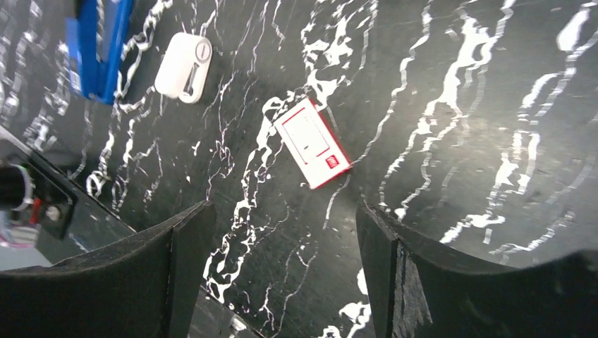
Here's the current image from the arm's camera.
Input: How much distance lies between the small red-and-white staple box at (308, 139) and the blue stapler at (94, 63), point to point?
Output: 10.6 inches
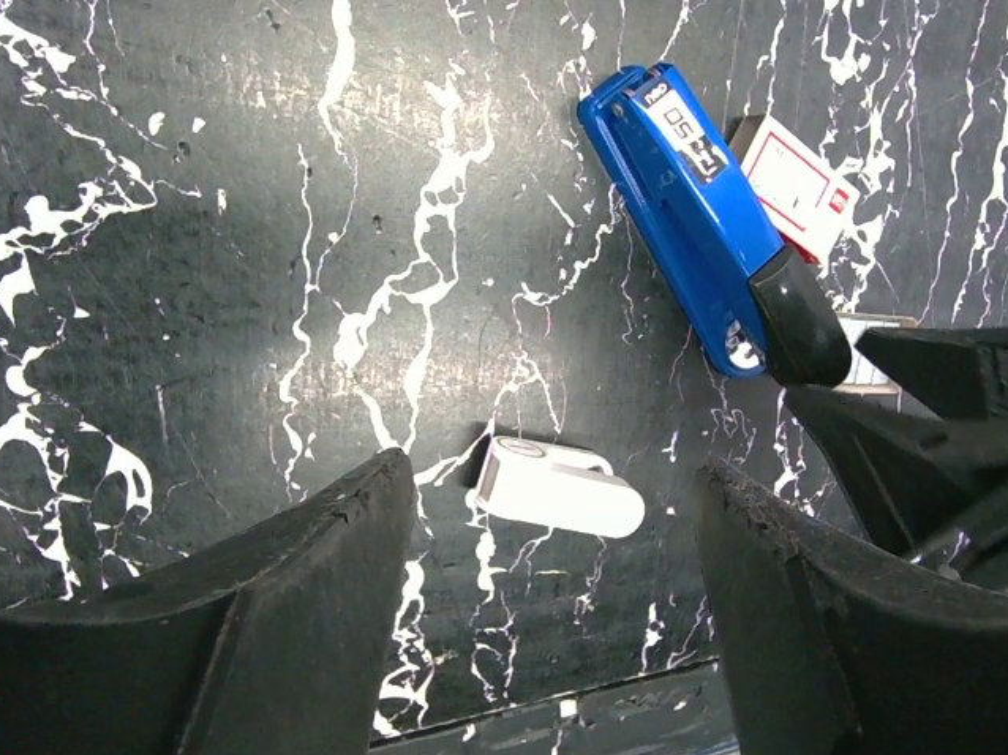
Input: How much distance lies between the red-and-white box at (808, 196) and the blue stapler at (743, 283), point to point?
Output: 2.9 inches
